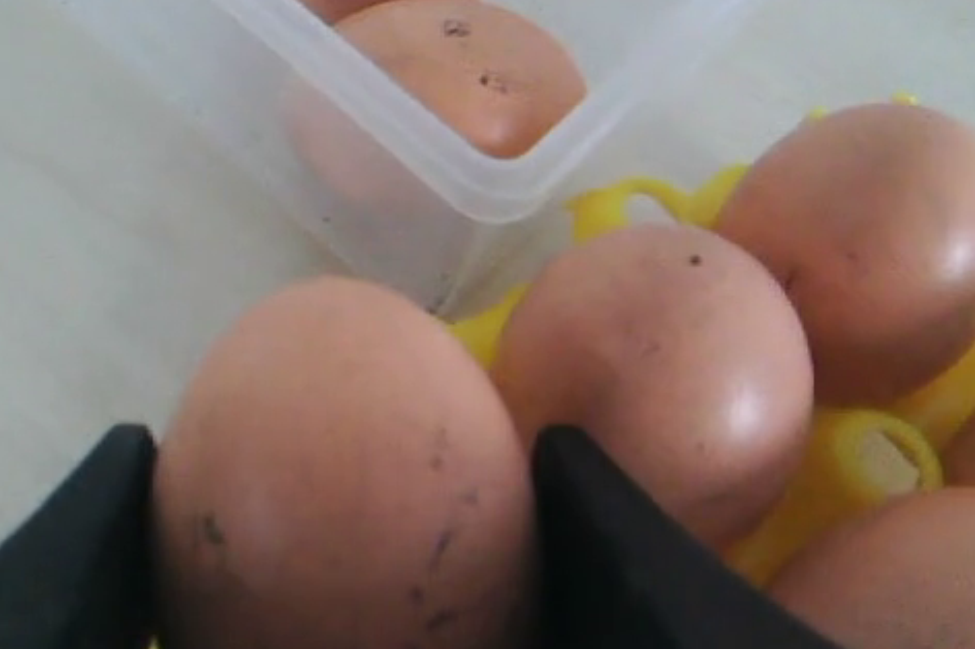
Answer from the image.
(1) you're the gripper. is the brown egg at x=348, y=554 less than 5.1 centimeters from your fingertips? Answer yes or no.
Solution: yes
